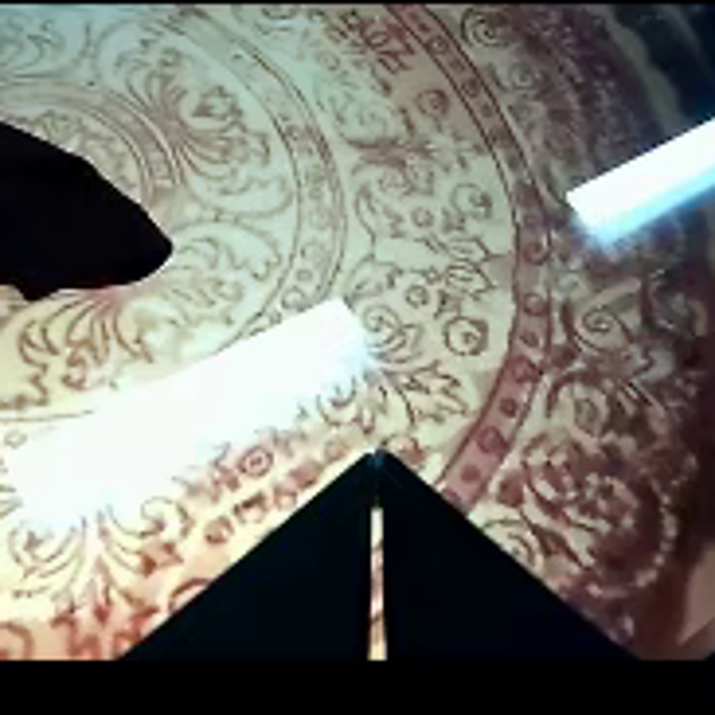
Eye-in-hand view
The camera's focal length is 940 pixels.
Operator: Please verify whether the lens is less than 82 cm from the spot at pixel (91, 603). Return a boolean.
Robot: true
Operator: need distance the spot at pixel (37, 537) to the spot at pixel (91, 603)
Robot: It comes to 4.8 cm.
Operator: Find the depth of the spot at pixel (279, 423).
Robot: 58.3 cm, roughly.
